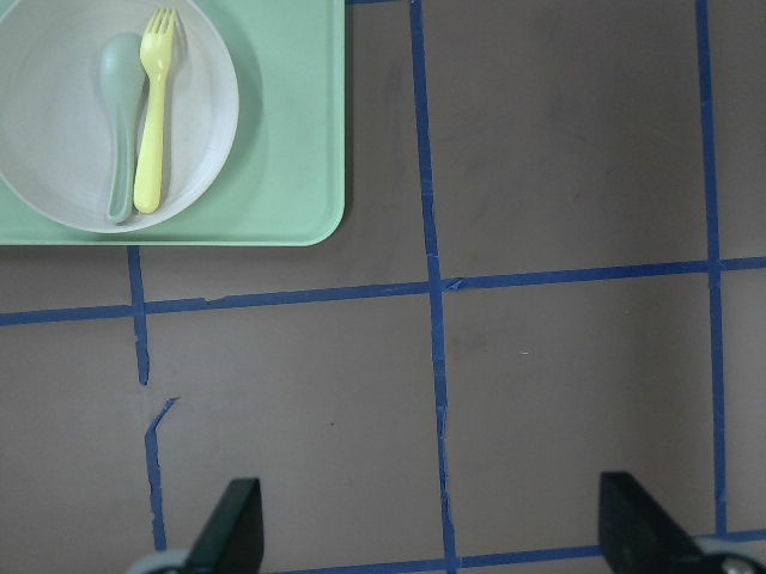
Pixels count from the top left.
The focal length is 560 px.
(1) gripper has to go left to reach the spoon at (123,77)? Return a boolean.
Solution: true
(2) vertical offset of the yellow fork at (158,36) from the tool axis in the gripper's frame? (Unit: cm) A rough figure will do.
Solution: 22 centimetres up
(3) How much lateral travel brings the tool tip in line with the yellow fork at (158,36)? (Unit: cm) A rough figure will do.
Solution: 19 centimetres to the left
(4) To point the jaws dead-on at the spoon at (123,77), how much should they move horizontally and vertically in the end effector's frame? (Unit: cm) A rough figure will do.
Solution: 22 centimetres to the left, 20 centimetres up
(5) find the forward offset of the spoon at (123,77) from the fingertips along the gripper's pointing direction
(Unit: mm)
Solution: 298 millimetres
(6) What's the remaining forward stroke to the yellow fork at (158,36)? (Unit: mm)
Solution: 290 millimetres
